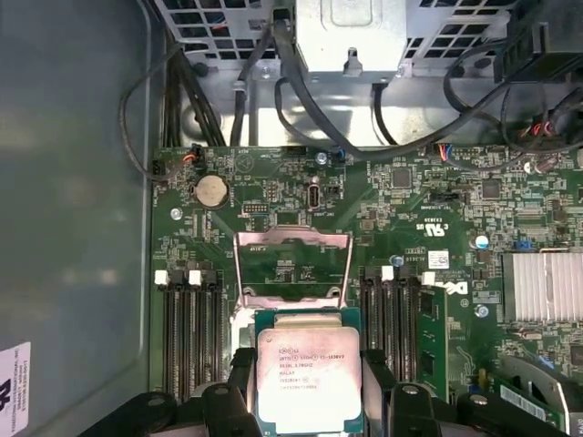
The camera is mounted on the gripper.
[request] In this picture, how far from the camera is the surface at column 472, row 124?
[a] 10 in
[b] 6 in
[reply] [a] 10 in
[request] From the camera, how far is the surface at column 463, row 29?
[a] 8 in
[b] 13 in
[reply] [a] 8 in
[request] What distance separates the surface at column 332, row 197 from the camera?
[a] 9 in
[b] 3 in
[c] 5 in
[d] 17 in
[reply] [a] 9 in
